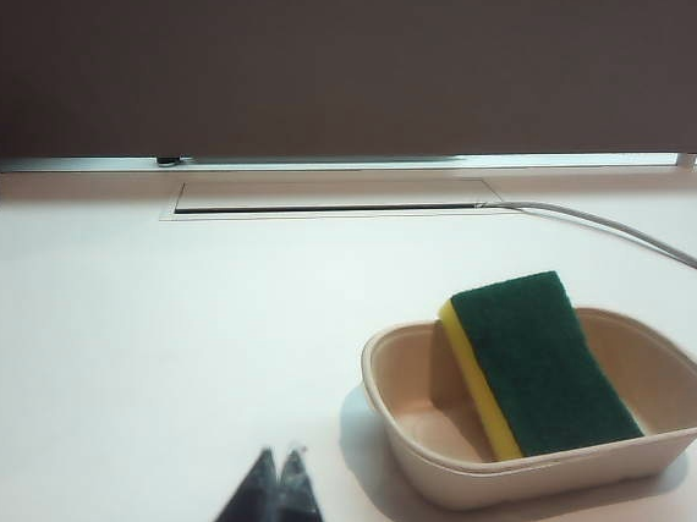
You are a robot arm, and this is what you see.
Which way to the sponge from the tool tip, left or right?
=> Right, as far as I can tell.
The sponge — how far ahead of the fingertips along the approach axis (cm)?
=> Still 15.1 centimetres.
